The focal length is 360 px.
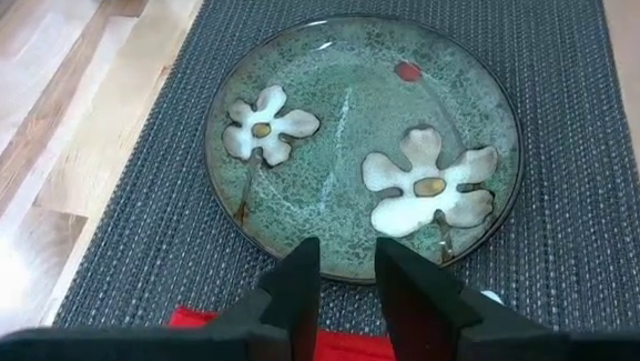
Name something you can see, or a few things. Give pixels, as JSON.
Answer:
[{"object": "green flower-patterned plate", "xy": [363, 142]}]

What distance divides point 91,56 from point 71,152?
9.5 cm

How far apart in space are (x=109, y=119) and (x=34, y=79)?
3.30 inches

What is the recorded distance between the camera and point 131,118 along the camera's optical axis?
26.9 centimetres

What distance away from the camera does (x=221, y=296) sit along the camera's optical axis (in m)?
0.21

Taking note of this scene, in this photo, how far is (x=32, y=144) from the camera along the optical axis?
0.26m

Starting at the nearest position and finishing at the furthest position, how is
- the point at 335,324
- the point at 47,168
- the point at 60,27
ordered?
the point at 335,324 → the point at 47,168 → the point at 60,27

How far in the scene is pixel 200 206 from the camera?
23.5 centimetres

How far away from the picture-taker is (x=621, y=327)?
0.649 ft

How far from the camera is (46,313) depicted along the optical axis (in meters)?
0.21

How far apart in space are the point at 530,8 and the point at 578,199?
18.0cm

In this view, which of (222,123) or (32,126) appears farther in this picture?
(32,126)

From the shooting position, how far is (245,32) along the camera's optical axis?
307mm

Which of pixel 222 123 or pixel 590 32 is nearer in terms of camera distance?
pixel 222 123

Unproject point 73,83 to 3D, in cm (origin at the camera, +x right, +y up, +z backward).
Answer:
(-19.8, 7.8, -28.6)

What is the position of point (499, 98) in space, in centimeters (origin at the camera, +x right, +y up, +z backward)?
(6.8, 3.1, -13.6)

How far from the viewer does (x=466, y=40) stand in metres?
0.30

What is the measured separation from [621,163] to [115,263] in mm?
338
